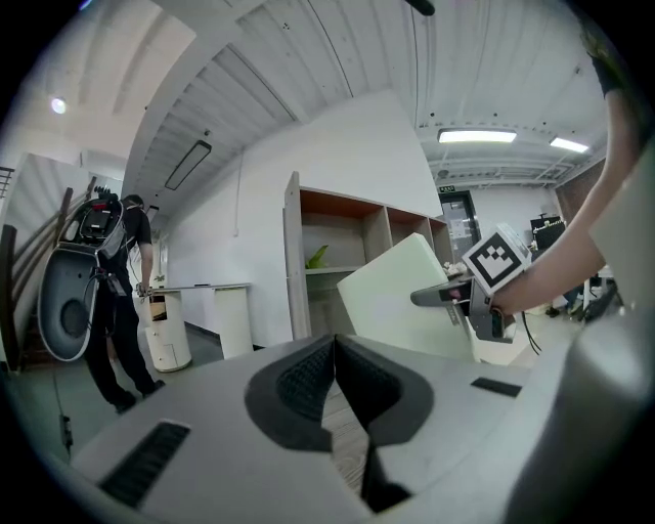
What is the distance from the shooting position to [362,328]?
30.3 cm

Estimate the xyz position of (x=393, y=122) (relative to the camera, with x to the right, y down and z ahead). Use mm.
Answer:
(550, -1208, 1021)

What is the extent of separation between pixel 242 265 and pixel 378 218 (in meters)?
1.511

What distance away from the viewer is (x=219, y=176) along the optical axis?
6.266ft

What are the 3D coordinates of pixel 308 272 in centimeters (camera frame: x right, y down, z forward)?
(-5.0, 2.8, 35.2)

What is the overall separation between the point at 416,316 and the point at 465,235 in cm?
404.1

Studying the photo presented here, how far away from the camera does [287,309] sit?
49.95 inches

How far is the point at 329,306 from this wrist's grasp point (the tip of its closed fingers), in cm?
40.6

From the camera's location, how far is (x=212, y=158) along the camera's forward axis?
1728 mm

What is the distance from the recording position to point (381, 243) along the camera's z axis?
1.747ft

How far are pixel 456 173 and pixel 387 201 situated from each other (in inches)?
121.79

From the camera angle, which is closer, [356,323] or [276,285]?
[356,323]

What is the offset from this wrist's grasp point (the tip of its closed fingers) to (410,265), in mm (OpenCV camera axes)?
(140, -44, 155)

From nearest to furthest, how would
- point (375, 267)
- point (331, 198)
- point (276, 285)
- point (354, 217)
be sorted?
point (375, 267) < point (331, 198) < point (354, 217) < point (276, 285)

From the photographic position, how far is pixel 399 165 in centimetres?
99.5

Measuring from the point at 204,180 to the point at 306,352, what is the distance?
3.398 meters

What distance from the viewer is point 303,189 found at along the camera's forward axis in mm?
373

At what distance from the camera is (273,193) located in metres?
1.423

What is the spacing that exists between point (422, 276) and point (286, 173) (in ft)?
5.139

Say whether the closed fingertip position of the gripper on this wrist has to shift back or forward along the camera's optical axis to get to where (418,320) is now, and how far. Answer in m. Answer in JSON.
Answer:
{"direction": "forward", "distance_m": 0.132}

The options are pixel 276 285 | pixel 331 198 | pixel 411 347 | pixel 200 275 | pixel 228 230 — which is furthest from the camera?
pixel 200 275

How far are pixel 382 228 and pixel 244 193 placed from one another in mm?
1762

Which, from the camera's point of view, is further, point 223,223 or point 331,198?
point 223,223

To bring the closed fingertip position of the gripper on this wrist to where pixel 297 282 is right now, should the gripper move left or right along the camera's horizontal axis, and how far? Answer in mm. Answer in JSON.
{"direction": "left", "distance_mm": 88}

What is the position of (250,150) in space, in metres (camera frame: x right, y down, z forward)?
(-1.069, -1.468, 1.673)

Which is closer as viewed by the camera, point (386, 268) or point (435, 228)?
point (386, 268)

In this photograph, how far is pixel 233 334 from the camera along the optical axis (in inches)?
46.50
